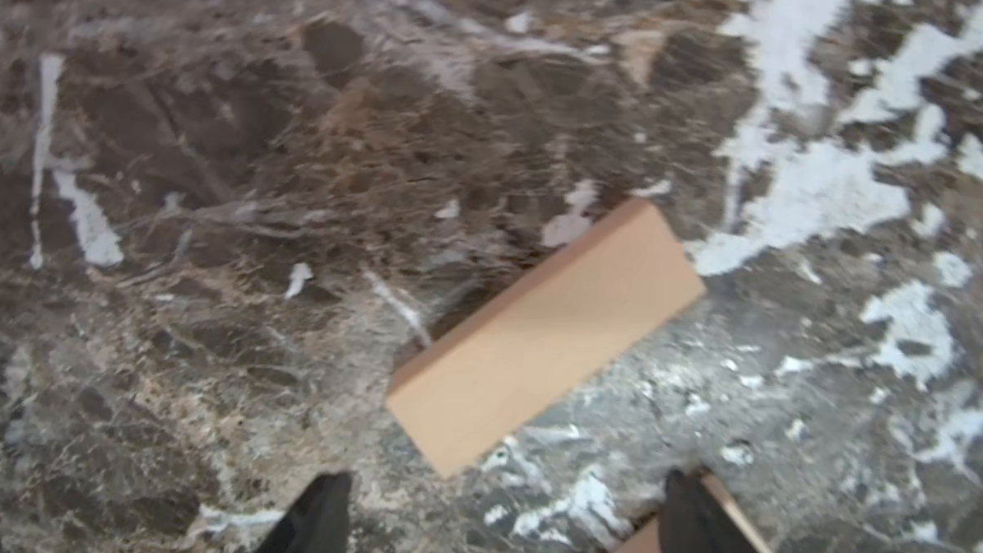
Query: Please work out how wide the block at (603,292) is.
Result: 1.2 inches
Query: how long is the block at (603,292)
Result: 3.5 inches
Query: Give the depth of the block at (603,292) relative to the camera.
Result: 5.9 inches
